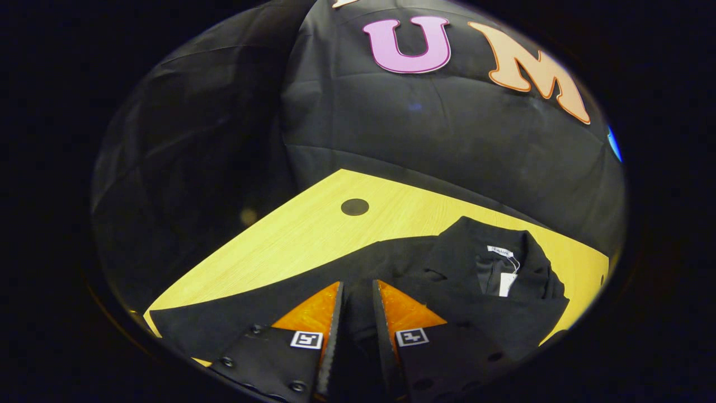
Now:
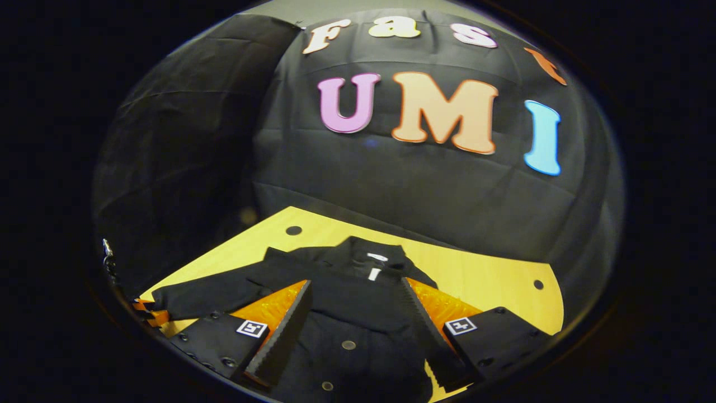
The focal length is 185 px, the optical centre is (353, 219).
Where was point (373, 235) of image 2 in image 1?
[482, 214]
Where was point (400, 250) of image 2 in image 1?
[533, 241]
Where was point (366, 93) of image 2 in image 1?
[436, 31]
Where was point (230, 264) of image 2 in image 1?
[247, 277]
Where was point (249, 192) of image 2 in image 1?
[281, 157]
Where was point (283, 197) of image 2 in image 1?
[328, 160]
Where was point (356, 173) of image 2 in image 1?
[437, 124]
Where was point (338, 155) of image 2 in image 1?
[408, 100]
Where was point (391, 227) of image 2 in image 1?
[482, 201]
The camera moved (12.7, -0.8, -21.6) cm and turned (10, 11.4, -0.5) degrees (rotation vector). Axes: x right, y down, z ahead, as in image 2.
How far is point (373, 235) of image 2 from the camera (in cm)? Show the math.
In image 1: (482, 214)
Lens distortion: too large to triangulate
Depth ≈ 55.5 cm
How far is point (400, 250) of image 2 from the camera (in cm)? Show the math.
In image 1: (533, 241)
Lens distortion: too large to triangulate
Depth ≈ 45.3 cm
